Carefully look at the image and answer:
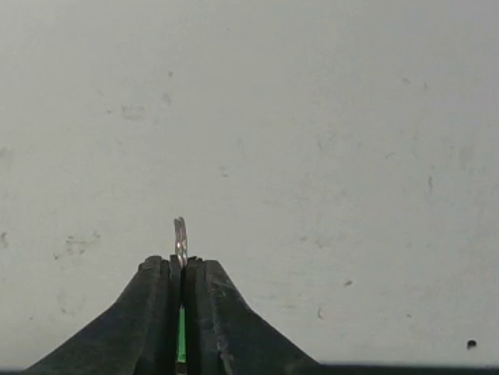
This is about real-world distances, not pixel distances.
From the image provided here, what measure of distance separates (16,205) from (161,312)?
413mm

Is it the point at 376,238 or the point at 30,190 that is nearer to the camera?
the point at 376,238

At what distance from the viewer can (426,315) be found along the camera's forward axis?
1.246 ft

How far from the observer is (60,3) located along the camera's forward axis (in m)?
0.660

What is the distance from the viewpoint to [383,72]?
0.520m

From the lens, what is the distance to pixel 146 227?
1.470ft

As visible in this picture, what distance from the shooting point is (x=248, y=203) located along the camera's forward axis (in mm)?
452

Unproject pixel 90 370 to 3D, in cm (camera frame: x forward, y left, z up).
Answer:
(7.5, 2.1, -2.4)

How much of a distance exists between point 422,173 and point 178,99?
220 mm

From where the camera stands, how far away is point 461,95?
1.619 feet

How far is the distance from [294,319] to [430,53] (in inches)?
10.80

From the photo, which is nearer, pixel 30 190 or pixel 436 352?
pixel 436 352

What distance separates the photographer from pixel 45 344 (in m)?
0.397

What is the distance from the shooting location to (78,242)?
1.468ft

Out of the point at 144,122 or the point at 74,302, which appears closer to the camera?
the point at 74,302

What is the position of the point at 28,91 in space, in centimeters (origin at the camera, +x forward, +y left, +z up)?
(57.2, 22.0, 9.6)

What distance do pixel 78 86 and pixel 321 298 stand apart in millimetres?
321
